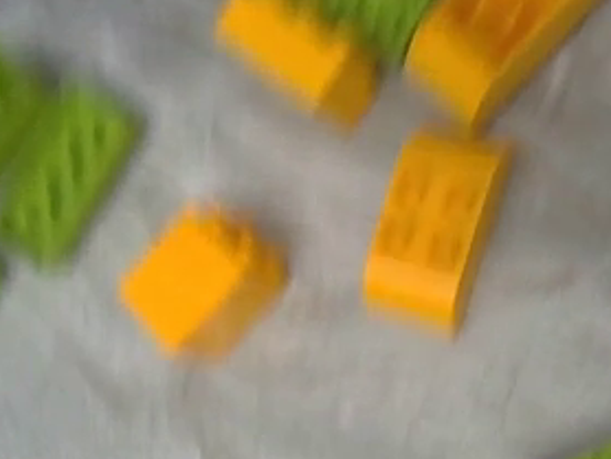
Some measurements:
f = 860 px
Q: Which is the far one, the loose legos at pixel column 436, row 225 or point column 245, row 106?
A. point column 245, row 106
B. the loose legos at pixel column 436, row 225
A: A
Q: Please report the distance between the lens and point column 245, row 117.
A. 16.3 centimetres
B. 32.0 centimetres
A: B
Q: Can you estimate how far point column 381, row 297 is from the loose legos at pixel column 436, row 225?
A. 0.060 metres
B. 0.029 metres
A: B
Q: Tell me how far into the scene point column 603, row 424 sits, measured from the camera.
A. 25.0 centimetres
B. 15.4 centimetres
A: A
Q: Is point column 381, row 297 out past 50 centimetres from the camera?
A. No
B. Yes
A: A
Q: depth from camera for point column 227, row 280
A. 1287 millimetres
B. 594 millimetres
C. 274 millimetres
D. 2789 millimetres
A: C
